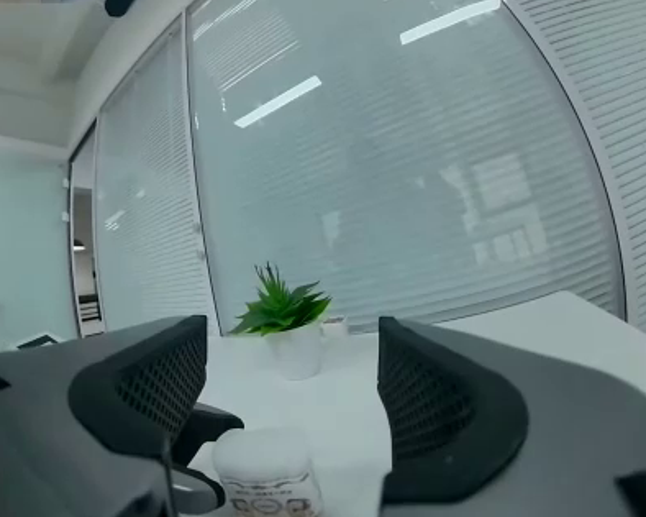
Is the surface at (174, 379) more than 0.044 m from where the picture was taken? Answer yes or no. Yes.
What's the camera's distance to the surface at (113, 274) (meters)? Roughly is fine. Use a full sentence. In this image, the depth of the surface at (113, 274) is roughly 1.08 m.
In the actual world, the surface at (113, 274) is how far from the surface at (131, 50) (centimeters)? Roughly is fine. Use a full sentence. Going straight from the surface at (113, 274) to the surface at (131, 50) covers 139 cm.
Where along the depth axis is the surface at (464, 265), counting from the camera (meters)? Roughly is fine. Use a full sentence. The distance from the camera to the surface at (464, 265) is 0.50 m.
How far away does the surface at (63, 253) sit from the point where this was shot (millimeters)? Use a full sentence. Measured from the camera, the surface at (63, 253) is 1451 mm away.
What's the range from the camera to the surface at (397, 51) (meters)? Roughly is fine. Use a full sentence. From the lens, the surface at (397, 51) is about 0.46 m away.
